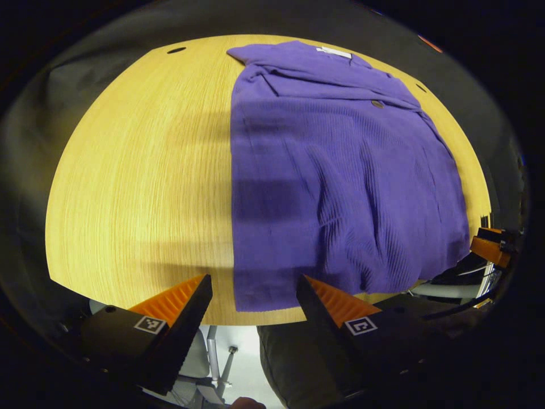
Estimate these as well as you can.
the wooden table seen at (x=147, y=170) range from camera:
21.5 cm.
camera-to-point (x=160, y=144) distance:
22.5 cm.
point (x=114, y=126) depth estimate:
21.2 cm.
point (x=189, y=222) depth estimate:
21.6 cm.
